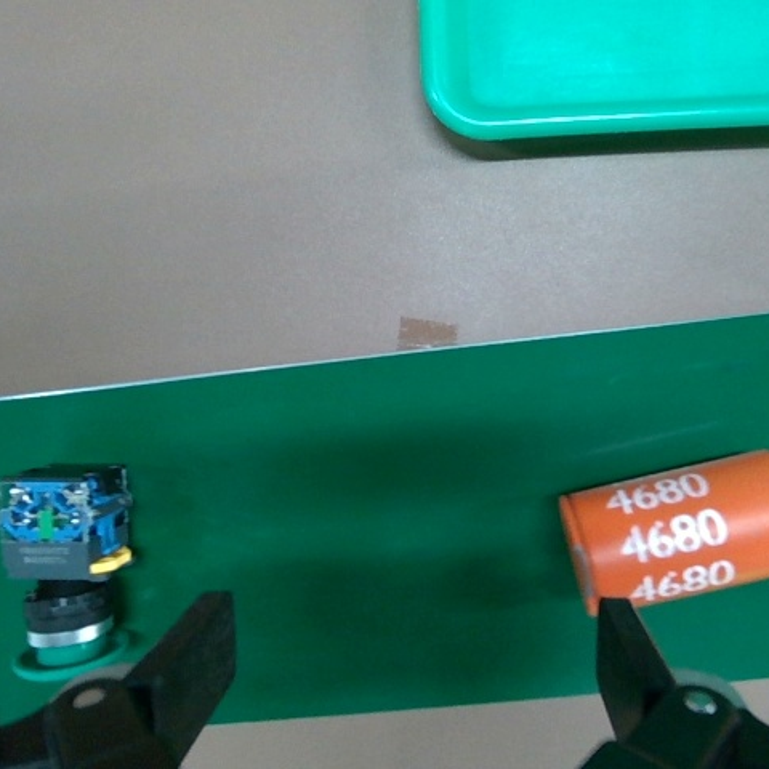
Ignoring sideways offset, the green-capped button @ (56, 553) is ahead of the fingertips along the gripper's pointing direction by 71 millimeters.
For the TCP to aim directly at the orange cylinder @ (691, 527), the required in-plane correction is 93 millimeters right and 3 millimeters up.
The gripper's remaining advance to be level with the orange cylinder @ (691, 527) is 56 millimeters.
